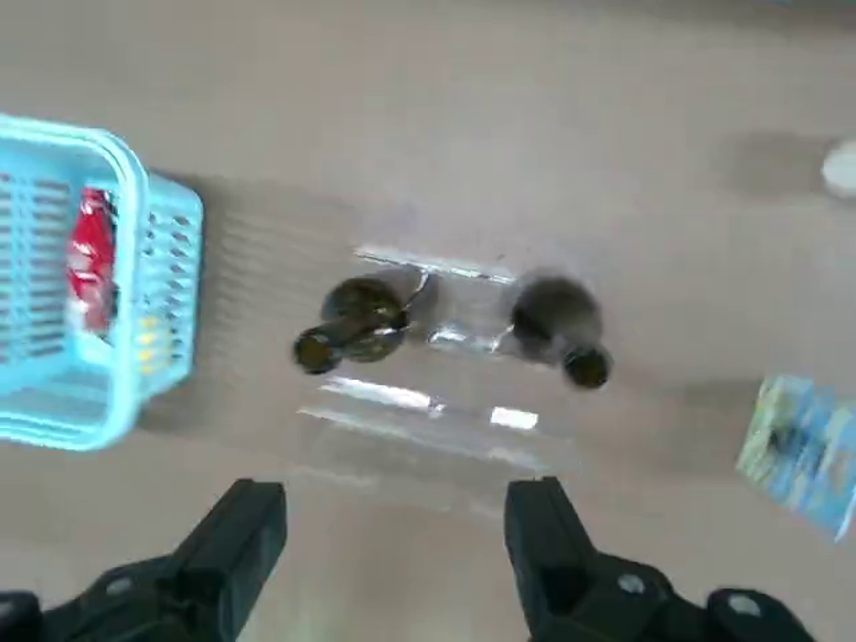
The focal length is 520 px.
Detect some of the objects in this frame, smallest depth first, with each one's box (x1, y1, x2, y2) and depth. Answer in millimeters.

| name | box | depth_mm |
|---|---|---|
| dark glass bottle | [293, 266, 436, 374] | 382 |
| blue patterned box | [737, 376, 856, 540] | 543 |
| light blue plastic basket | [0, 115, 203, 451] | 629 |
| red bottle | [67, 187, 115, 333] | 641 |

